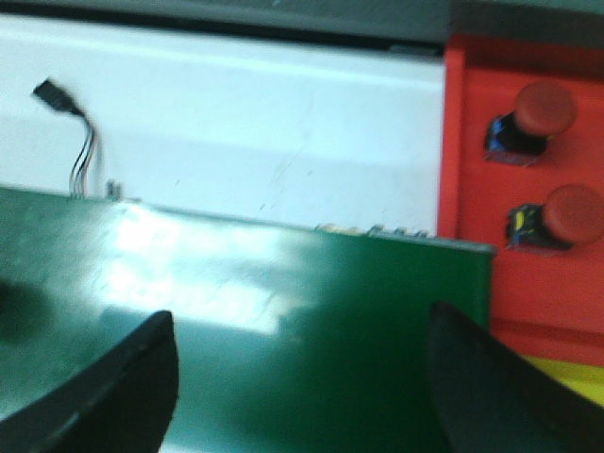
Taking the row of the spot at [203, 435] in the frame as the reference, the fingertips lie above it.
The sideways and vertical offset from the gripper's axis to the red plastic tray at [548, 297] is 180 mm to the right and 107 mm down.
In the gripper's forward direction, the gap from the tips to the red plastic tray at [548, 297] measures 206 mm.
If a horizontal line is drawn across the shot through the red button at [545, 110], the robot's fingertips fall below it.
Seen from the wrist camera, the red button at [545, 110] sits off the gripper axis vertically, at 29 mm up.
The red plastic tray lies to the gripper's right.
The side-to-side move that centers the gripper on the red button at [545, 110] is 153 mm to the right.
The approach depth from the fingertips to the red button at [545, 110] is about 206 mm.
